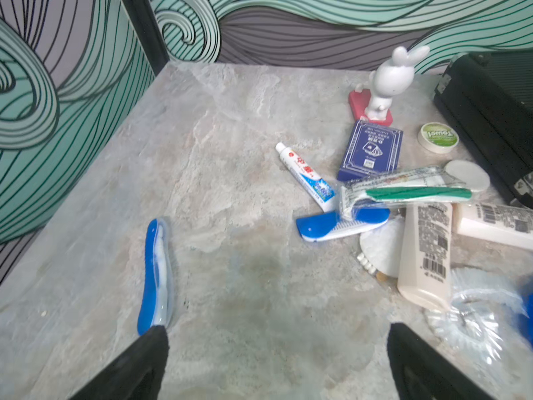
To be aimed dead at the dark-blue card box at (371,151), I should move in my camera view up.
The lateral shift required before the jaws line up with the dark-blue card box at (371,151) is 115 mm right.
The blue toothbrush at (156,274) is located 157 mm from the end effector's fingertips.
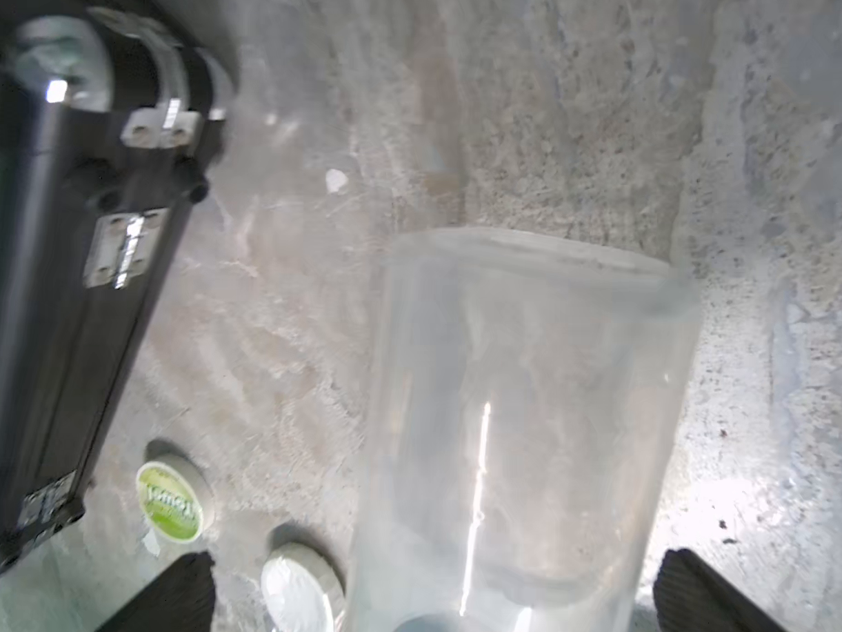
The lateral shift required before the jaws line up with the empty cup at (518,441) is 30 mm right.
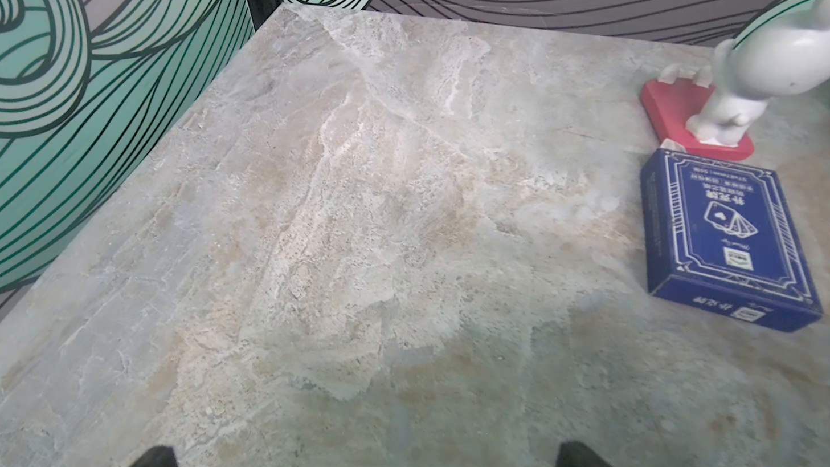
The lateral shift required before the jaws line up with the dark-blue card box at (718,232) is 174 mm right.
